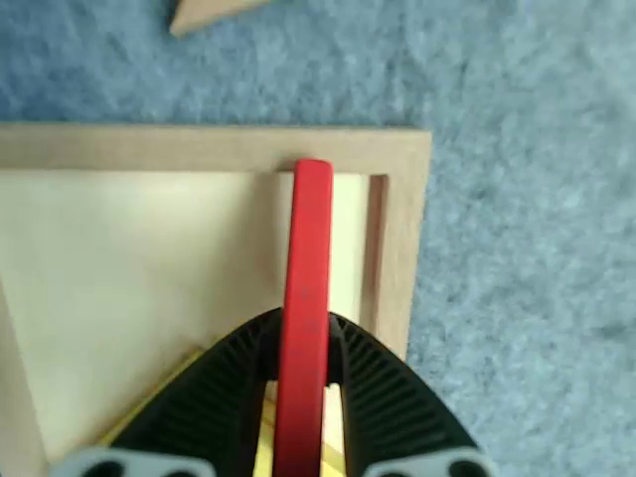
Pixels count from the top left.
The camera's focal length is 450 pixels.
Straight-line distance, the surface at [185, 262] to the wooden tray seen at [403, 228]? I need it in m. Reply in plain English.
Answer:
Somewhere around 0.059m.
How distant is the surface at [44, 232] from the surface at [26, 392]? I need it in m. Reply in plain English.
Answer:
Around 0.052m, point to point.
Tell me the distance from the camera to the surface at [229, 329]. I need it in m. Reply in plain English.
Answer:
About 0.129m from the camera.
